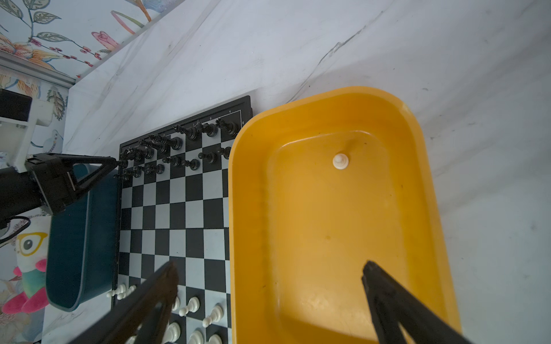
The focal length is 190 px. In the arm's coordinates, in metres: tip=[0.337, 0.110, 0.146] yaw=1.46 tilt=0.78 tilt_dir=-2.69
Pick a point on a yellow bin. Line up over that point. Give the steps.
Yellow bin: at (316, 218)
Spot straight below the gripper: (322, 231)
Gap right in the picture ~ -0.006 m
Gap up in the picture ~ 0.013 m
Picture right, in the arm's axes = (cos(yaw), sin(yaw)) = (cos(1.46), sin(1.46)) = (0.111, 0.994)
Picture up, in the arm's axes = (-sin(yaw), cos(yaw)) = (-0.994, 0.111)
Move = gap right * picture right + gap up * picture up = -0.006 * (0.111, 0.994) + 0.013 * (-0.994, 0.111) = (-0.014, -0.005) m
New position = tip + move = (0.337, 0.110) + (-0.014, -0.005) = (0.323, 0.105) m
Length of the move = sqrt((-0.014)**2 + (-0.005)**2) = 0.015 m
Lined up before the move (within 0.02 m)? 0.015 < 0.02, so yes
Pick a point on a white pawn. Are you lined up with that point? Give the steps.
White pawn: at (217, 313)
Spot straight below the gripper: (322, 231)
Gap right in the picture ~ -0.124 m
Gap up in the picture ~ -0.093 m
Picture right, in the arm's axes = (cos(yaw), sin(yaw)) = (cos(1.46), sin(1.46)) = (0.111, 0.994)
Picture up, in the arm's axes = (-sin(yaw), cos(yaw)) = (-0.994, 0.111)
Move = gap right * picture right + gap up * picture up = -0.124 * (0.111, 0.994) + (-0.093) * (-0.994, 0.111) = (0.079, -0.134) m
New position = tip + move = (0.337, 0.110) + (0.079, -0.134) = (0.416, -0.024) m
Length of the move = sqrt(0.079**2 + (-0.134)**2) = 0.156 m
Lined up (within 0.02 m)? 0.156 >= 0.02, so no
